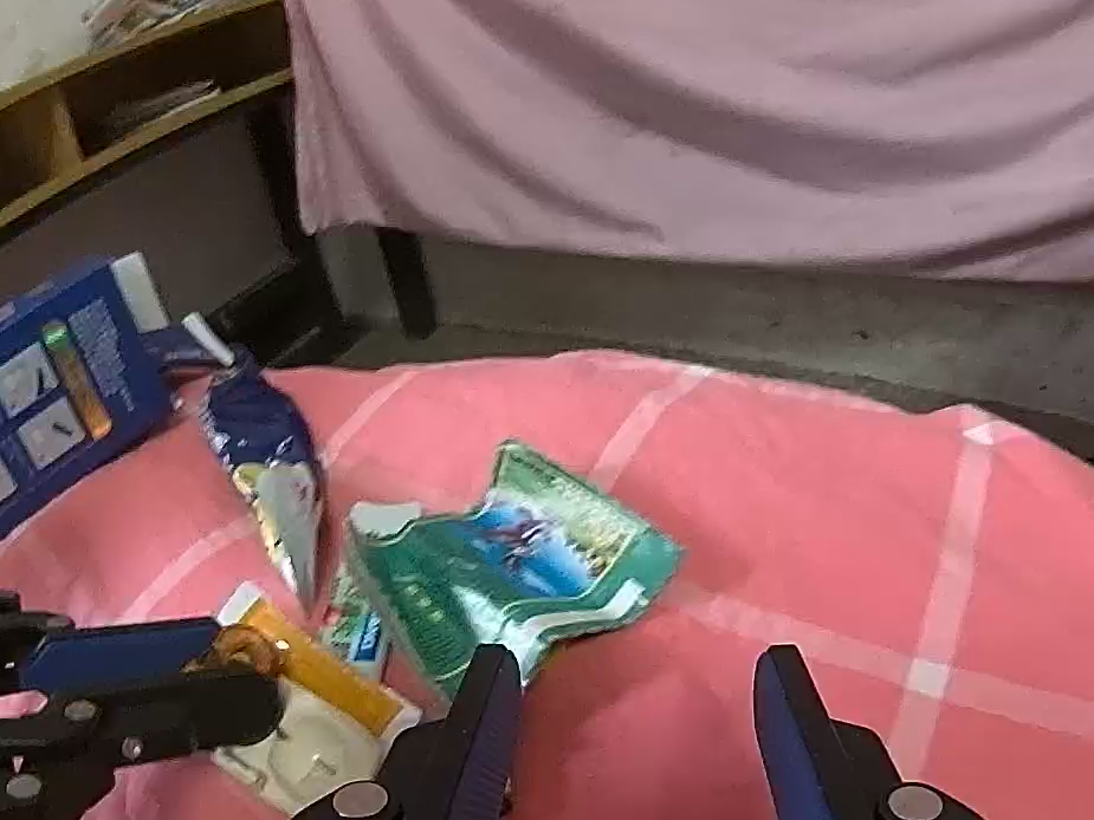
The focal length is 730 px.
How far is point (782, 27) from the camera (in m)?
0.715
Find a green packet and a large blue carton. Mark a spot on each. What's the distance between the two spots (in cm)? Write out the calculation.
Green packet: pixel (545, 560), depth ≈ 19.6 cm
Large blue carton: pixel (39, 395), depth ≈ 21.9 cm
Offset in the image plane ≈ 22.0 cm
Depth offset = 21.9 − 19.6 = 2.3 cm
Distance = √(offset in the image plane² + depth offset²) = √(22.0² + 2.3²) = 22.1 cm
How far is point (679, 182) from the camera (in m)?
0.891
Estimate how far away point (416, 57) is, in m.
0.878
